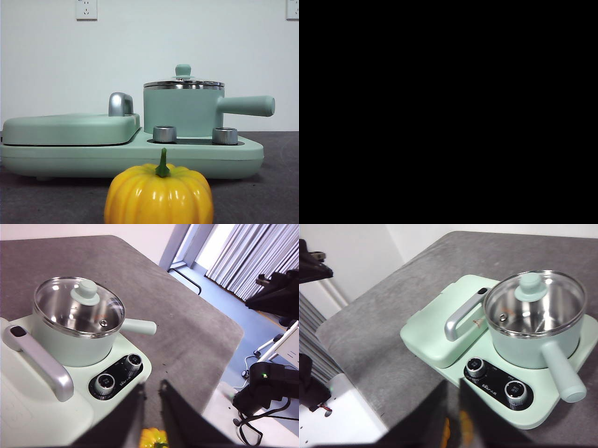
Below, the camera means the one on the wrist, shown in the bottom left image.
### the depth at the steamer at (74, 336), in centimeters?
About 33.7 centimeters from the camera.

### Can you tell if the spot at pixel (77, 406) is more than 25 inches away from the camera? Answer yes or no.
no

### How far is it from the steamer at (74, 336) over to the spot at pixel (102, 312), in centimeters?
Straight line: 7.6 centimeters.

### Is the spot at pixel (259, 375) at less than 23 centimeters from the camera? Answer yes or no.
no

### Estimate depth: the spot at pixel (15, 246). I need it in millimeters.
The spot at pixel (15, 246) sits about 673 millimeters away.

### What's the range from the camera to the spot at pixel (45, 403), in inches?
That's 11.6 inches.

